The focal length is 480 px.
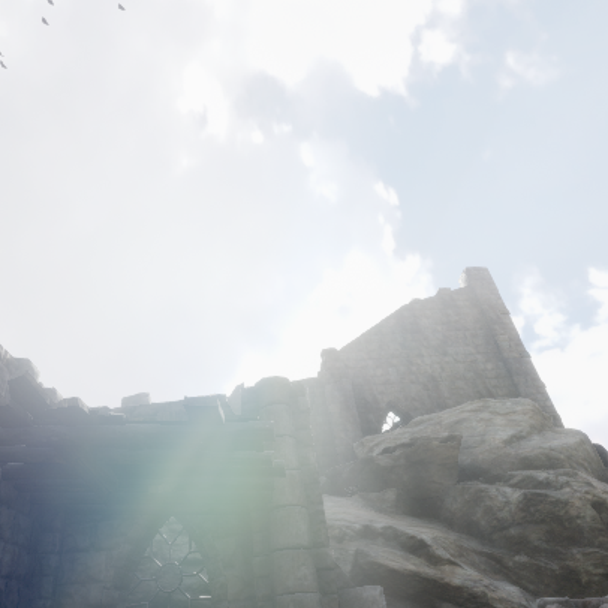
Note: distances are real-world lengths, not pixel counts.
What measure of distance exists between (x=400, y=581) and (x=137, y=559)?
581 centimetres

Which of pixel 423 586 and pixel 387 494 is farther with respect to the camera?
pixel 387 494

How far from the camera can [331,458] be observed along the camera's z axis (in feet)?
73.6

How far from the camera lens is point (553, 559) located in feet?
41.2

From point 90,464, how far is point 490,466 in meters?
14.2

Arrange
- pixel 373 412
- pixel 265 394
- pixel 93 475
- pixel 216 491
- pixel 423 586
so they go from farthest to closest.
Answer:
pixel 373 412, pixel 423 586, pixel 265 394, pixel 216 491, pixel 93 475

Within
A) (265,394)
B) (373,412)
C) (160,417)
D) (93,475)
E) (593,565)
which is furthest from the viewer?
(373,412)

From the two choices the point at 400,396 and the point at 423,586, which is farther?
the point at 400,396

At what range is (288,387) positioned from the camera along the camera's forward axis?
31.8 ft

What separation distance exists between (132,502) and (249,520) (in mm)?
2104

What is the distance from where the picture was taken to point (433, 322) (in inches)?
1085

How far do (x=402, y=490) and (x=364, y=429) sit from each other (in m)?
7.75

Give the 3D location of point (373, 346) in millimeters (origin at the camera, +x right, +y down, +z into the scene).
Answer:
(3471, 2252, 26227)

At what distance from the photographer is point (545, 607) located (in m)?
8.88

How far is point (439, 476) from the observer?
15.5m

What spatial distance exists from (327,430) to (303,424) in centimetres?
1424

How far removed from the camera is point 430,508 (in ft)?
50.8

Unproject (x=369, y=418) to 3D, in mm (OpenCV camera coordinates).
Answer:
(2915, 5472, 23859)

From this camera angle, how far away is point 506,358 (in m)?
26.4

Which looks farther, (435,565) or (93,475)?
(435,565)

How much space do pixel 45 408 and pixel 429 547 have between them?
9.50 metres

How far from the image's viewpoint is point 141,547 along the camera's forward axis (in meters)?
8.58

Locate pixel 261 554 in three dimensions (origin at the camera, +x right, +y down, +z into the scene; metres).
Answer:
(-0.77, 4.19, 8.20)
